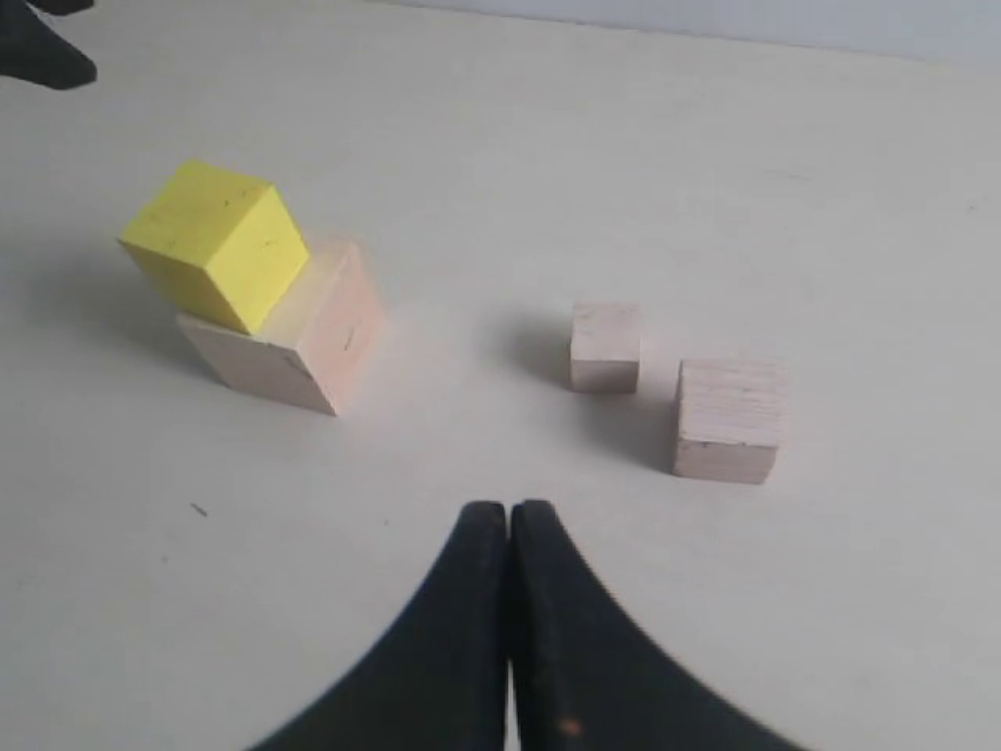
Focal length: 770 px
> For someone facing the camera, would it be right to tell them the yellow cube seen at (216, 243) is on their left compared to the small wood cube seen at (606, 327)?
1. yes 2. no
2
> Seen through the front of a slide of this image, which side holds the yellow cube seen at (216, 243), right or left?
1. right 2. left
2
